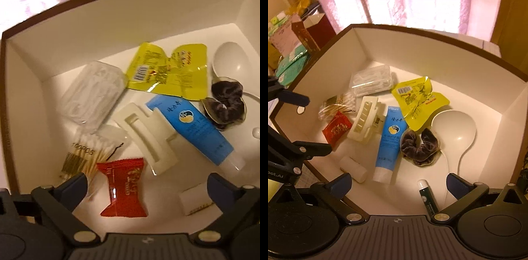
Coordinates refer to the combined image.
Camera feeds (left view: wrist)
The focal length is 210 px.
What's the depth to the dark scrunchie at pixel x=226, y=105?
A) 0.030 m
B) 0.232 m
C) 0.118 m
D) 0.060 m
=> B
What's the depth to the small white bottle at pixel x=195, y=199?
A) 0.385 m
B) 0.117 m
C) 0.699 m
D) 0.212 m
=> D
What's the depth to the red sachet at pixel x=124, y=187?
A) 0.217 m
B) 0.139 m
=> A
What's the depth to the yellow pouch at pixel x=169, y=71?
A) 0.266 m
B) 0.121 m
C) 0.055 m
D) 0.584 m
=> A
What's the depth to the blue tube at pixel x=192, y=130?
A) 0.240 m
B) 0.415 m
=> A
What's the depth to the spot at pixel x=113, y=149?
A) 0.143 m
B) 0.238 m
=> B
